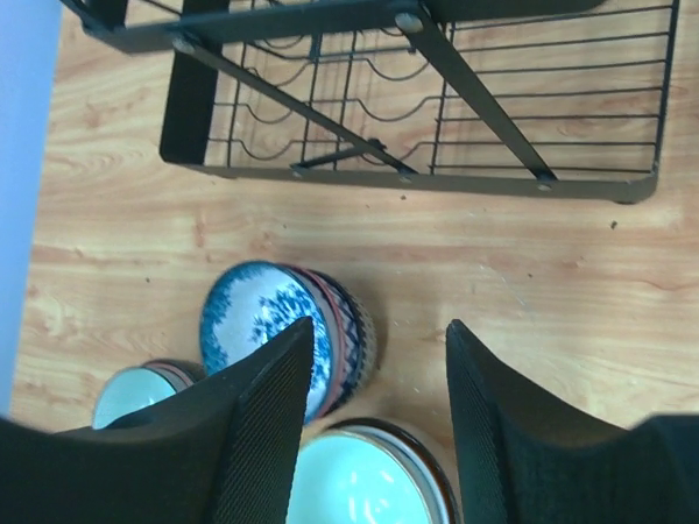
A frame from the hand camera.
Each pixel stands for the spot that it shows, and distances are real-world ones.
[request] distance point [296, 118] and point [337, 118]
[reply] About 47 mm apart.
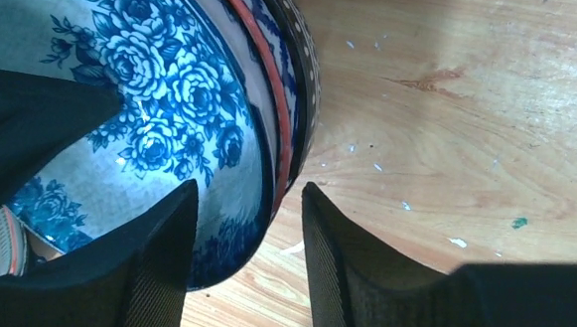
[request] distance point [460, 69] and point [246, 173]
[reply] About 93 mm apart.
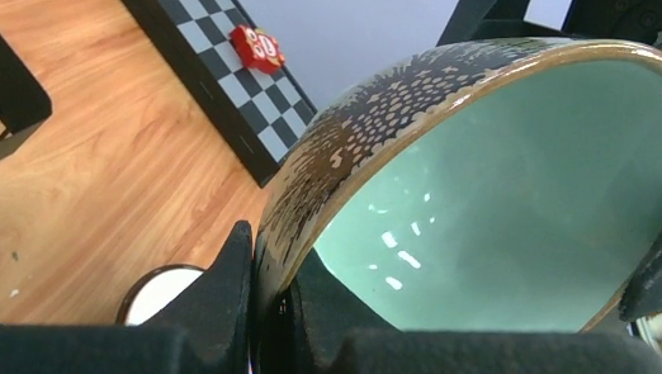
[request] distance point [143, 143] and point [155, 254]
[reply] About 109 mm apart.
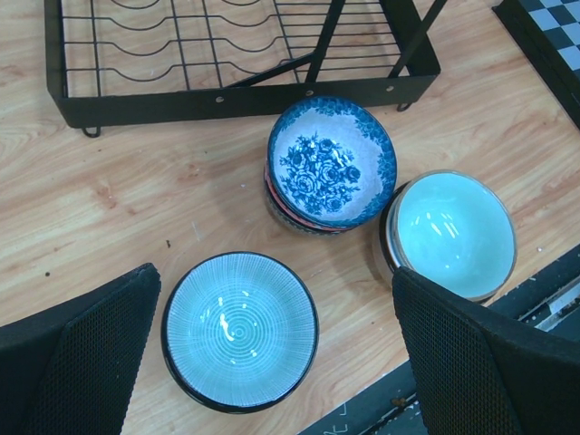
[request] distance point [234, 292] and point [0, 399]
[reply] About 249 mm apart.
